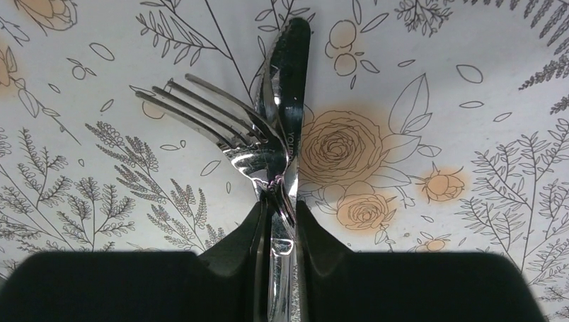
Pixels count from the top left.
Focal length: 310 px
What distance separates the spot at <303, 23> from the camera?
approximately 0.10 m
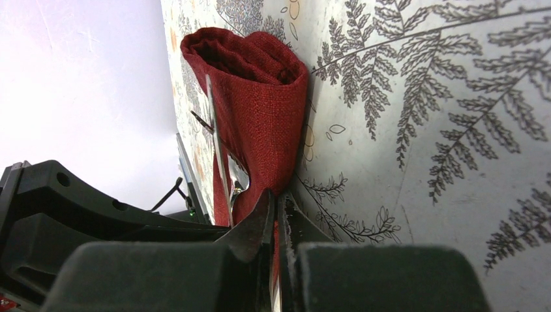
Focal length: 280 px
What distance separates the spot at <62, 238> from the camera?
approximately 0.12 m
